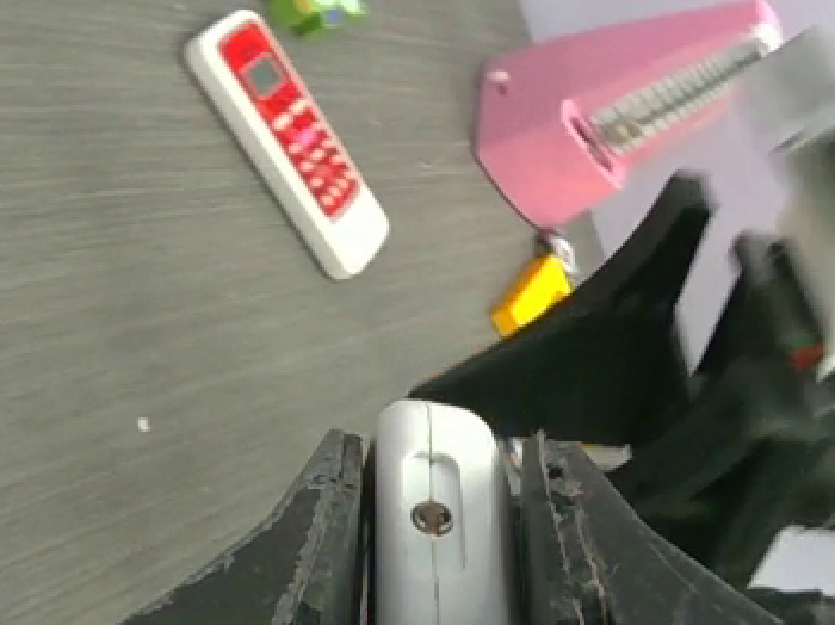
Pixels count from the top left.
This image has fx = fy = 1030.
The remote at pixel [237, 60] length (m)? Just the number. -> 0.132
